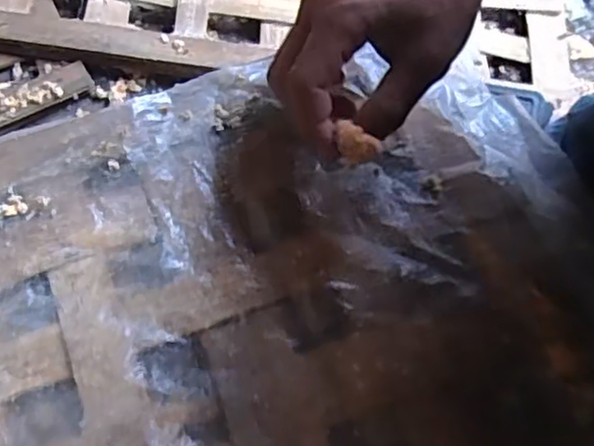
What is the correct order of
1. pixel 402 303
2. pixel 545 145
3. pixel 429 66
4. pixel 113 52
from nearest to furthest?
pixel 429 66 < pixel 402 303 < pixel 545 145 < pixel 113 52

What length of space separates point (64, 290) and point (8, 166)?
83 mm

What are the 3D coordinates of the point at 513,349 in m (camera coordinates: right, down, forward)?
(0.106, 0.062, 0.356)

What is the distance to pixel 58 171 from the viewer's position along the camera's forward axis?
0.36 m

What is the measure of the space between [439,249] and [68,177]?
21.4 cm

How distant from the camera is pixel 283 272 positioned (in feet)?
1.19

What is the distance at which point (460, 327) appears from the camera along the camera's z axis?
0.36 m

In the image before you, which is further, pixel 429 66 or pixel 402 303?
pixel 402 303

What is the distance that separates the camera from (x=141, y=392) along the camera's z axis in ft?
1.08

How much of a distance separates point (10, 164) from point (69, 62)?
139 millimetres

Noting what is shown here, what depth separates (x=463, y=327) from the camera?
357 mm

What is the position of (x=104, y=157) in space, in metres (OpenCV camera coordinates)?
(-0.114, -0.038, 0.364)

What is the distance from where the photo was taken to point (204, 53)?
1.579 feet

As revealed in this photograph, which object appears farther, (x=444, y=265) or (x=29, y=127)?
(x=29, y=127)

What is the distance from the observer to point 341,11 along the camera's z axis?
12.03 inches

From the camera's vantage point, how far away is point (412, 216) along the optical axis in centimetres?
38.1

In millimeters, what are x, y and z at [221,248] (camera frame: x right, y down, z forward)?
(-44, 14, 365)

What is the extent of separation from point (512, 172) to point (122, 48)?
11.20 inches

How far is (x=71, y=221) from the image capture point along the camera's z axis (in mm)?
354

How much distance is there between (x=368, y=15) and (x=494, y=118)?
13.8cm

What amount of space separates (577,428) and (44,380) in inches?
10.36

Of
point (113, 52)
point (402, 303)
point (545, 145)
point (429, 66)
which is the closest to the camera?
point (429, 66)

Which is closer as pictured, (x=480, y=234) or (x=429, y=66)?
(x=429, y=66)
